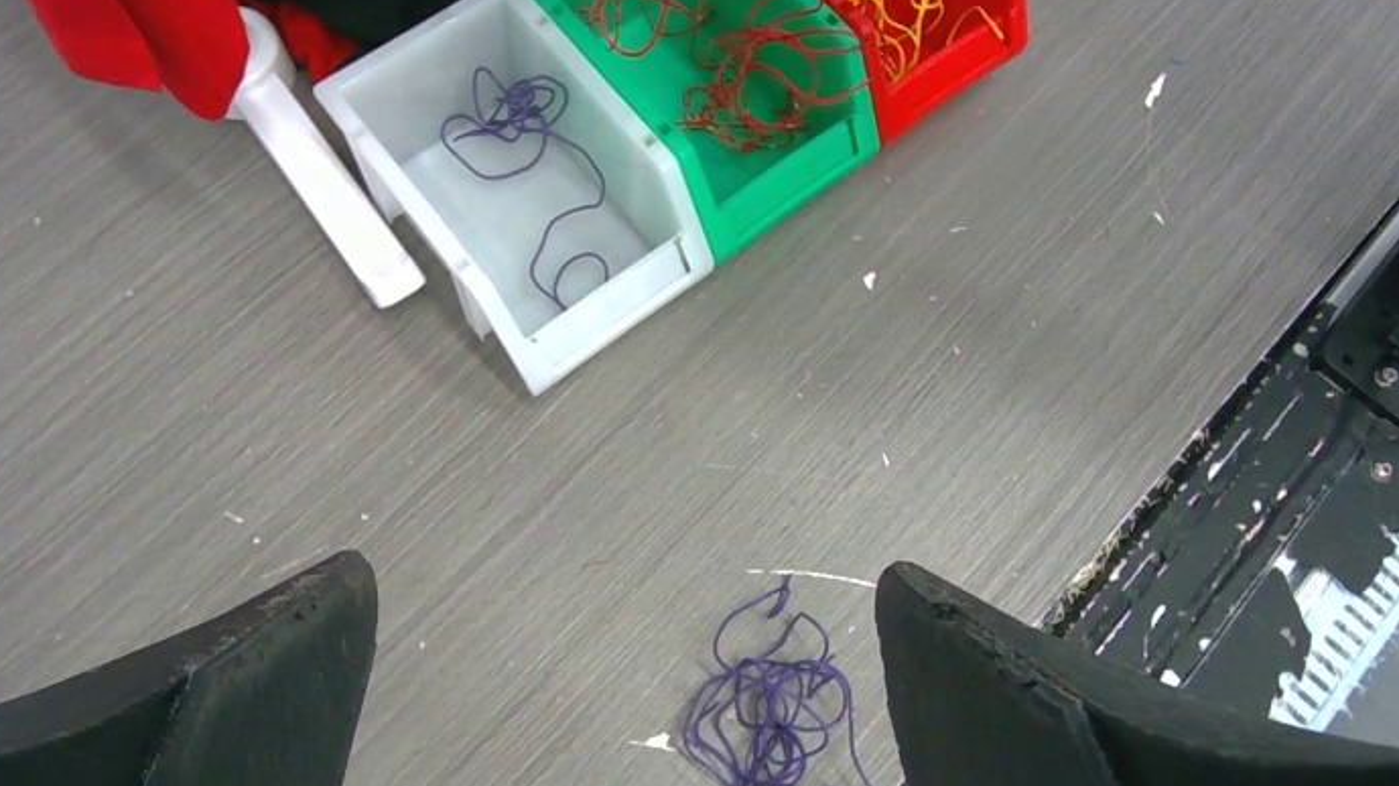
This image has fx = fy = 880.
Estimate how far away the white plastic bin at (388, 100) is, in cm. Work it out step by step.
True size: about 18.5 cm
Edges: (416, 29), (629, 328)
Size in pixels = sqrt((629 - 416)^2 + (328 - 29)^2) = 367 px
Depth = focal length * true size / size in pixels = 880 * 18.5 / 367 = 44.4 cm
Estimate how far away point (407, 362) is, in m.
0.478
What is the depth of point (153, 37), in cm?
37.2
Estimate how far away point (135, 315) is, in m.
0.479
